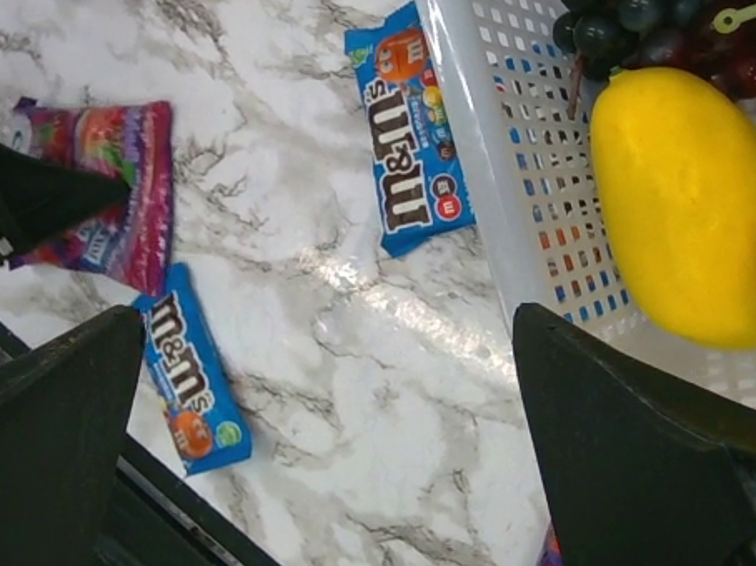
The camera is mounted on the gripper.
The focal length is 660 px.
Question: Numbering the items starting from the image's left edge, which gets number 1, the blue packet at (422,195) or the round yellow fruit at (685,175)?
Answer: The blue packet

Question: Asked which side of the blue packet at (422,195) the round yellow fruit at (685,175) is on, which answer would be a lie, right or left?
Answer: Left

